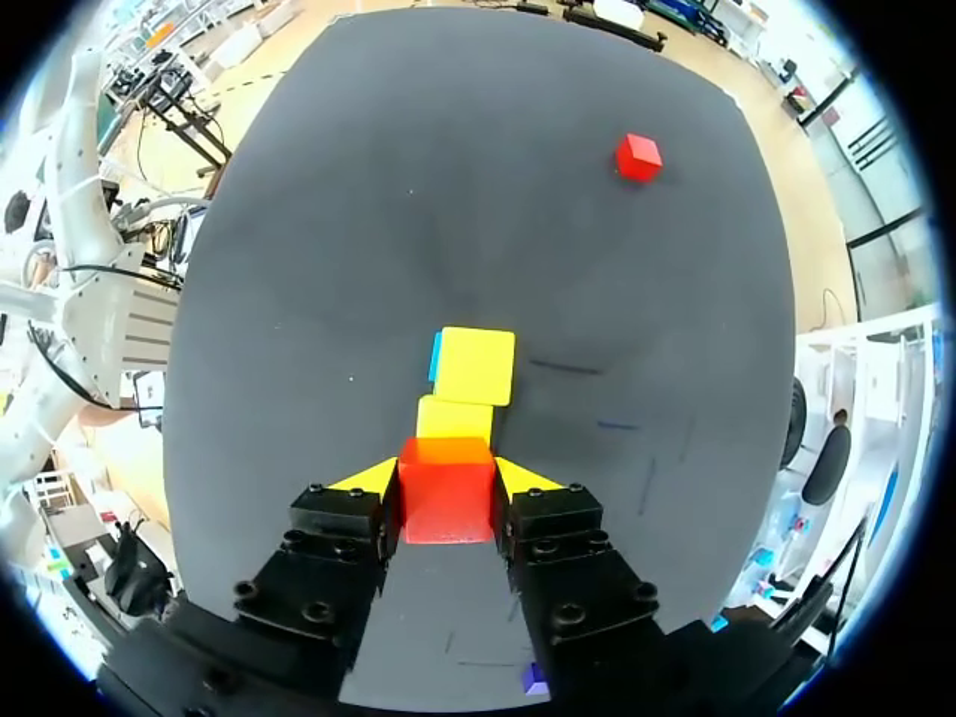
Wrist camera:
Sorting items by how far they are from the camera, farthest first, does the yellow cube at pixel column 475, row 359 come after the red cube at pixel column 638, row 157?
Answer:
Yes.
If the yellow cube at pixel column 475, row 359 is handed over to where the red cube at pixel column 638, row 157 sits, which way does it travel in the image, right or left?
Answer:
Right.
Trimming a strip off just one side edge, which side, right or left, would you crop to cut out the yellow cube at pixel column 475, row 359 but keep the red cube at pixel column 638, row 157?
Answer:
Left.
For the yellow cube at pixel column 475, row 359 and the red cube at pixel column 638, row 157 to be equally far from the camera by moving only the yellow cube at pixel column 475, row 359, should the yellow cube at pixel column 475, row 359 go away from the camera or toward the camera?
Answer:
Away from the camera.
